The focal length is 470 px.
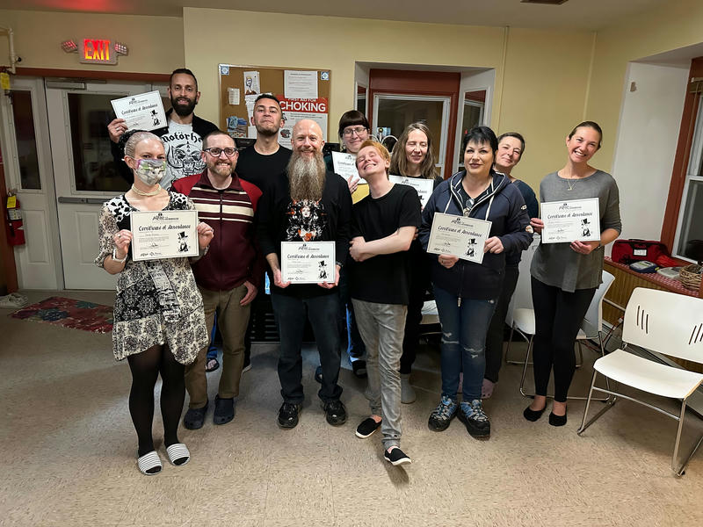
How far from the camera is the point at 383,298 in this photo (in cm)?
218

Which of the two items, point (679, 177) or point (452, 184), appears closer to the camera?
point (452, 184)

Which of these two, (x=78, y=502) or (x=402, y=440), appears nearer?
(x=78, y=502)

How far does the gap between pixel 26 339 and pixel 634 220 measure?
483 cm

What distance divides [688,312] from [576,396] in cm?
85

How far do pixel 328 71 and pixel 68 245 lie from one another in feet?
10.2

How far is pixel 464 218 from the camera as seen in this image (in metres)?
2.18

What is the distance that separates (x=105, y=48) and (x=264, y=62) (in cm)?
148

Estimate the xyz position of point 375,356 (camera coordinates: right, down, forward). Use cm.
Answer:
(12, 46, 233)

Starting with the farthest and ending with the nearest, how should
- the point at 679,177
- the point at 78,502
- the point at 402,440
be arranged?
the point at 679,177 > the point at 402,440 > the point at 78,502

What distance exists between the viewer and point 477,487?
83.3 inches

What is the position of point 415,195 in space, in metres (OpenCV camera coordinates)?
(0.29, -0.31, 2.13)

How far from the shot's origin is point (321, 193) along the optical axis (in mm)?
2203

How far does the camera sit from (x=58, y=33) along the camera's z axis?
4.16m

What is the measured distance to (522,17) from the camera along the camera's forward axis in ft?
12.4

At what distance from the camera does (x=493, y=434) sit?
2520 millimetres

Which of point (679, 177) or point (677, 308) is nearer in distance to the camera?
point (677, 308)

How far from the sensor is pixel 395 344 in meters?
2.21

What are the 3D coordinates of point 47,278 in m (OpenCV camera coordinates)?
(-3.08, 0.16, 4.79)

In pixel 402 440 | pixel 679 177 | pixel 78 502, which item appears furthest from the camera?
pixel 679 177

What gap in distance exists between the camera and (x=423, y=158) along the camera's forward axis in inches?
102

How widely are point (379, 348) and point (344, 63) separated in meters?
2.77

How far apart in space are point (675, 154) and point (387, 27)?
2.53 metres
